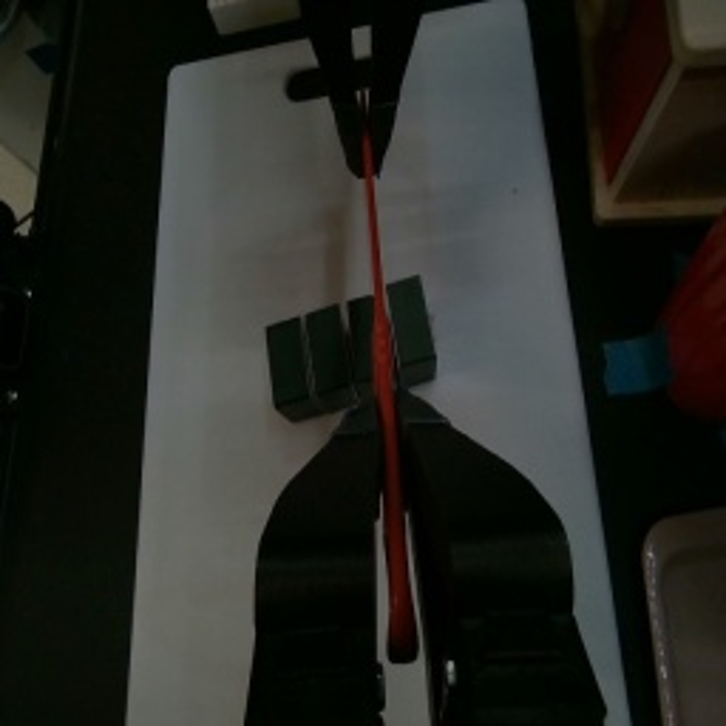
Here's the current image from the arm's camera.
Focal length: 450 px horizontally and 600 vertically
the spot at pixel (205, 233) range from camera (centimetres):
33.3
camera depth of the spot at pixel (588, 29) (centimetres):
31.5
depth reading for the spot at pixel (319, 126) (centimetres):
34.1
